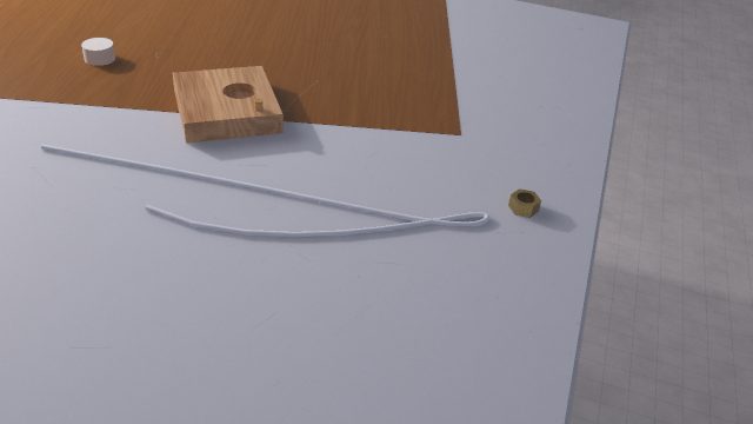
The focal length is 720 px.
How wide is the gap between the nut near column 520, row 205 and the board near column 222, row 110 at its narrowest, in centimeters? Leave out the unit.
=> 16
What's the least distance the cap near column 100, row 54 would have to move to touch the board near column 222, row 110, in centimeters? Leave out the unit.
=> 7
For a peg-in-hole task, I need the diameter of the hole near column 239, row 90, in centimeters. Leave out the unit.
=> 2
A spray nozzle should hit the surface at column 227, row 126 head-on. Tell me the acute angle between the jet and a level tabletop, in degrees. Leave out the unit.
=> 1
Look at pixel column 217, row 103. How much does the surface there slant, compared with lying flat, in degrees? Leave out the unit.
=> 0
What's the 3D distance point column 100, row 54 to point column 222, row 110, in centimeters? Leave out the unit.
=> 13
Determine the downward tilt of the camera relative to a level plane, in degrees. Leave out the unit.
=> 37
